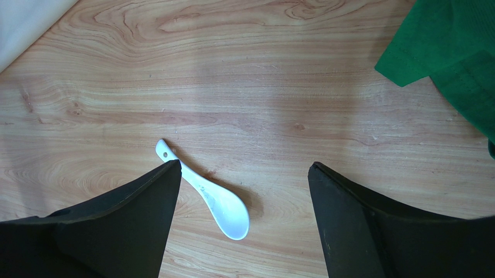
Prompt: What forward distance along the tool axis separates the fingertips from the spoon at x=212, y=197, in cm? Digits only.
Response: 4

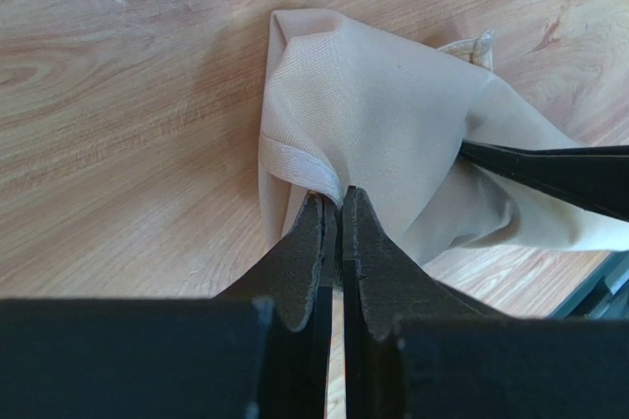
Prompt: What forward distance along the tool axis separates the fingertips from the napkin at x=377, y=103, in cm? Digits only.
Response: 4

